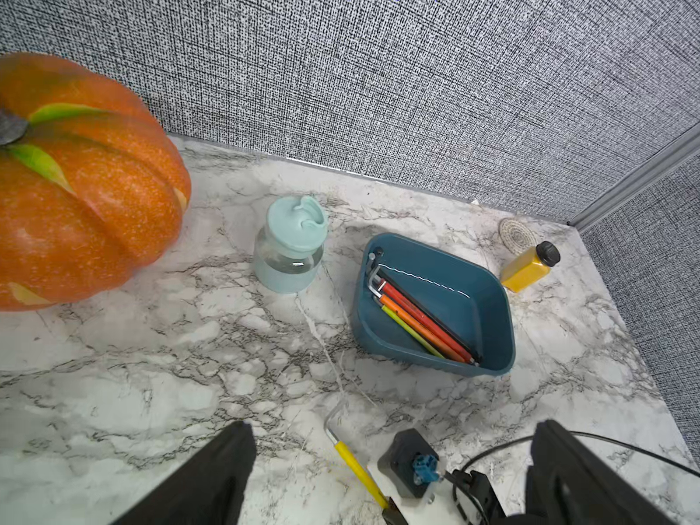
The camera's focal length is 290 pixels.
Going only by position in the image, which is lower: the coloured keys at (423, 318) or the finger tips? the finger tips
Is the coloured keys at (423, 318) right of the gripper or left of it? right
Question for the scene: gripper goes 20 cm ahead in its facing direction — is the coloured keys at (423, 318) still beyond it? yes
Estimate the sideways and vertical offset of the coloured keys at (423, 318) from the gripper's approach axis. 5.3 cm right, 17.4 cm down
